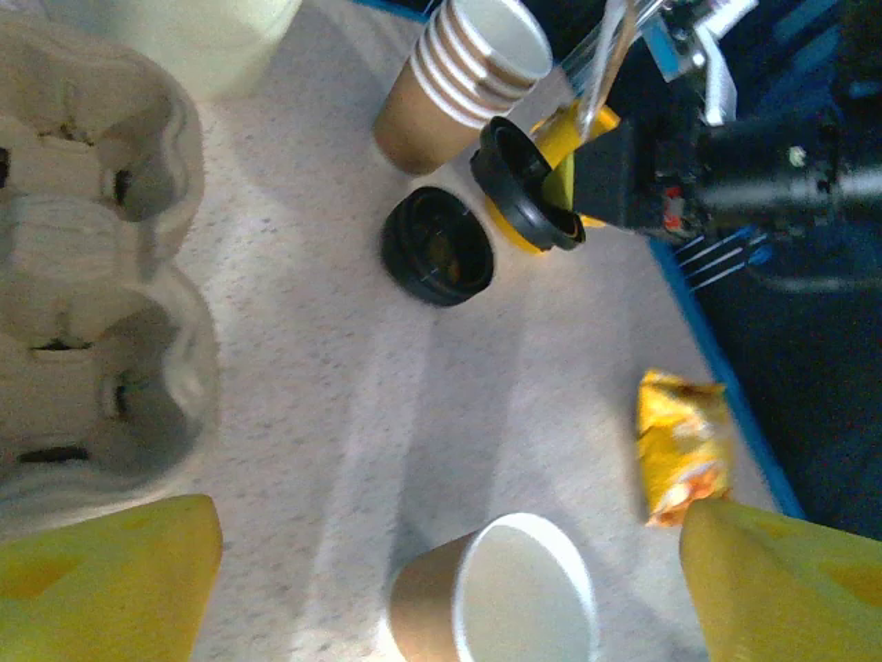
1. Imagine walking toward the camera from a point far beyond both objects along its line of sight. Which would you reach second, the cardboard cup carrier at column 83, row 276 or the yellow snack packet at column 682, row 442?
the cardboard cup carrier
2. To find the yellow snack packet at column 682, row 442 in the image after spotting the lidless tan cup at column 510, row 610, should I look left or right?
right
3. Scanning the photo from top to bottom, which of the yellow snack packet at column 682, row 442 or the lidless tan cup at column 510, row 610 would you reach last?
the lidless tan cup
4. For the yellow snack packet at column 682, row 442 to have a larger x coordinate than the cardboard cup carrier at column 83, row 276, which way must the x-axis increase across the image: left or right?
right
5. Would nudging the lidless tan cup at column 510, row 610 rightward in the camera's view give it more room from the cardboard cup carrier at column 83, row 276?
yes
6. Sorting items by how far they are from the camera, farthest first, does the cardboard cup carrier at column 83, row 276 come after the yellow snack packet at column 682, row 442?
yes
